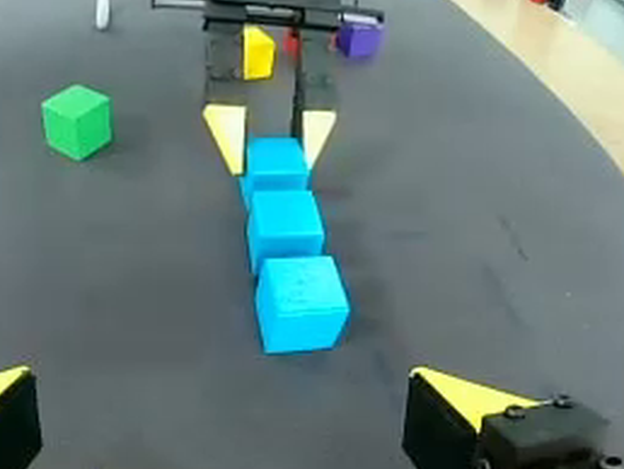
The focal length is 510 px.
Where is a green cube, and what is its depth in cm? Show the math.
Pixel: (76, 117)
Endpoints: (44, 122), (110, 122)
Apparent span = 110 - 44 = 66 px
Physical span ≈ 3.9 cm
Depth = focal length * physical span / apparent span = 510 * 3.9 / 66 = 30.1 cm
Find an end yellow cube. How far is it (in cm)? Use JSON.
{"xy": [260, 47], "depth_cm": 37.6}
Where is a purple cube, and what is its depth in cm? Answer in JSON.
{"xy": [366, 47], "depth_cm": 44.0}
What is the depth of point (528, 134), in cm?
37.9
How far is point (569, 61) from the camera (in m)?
2.790
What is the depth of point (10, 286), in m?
0.220
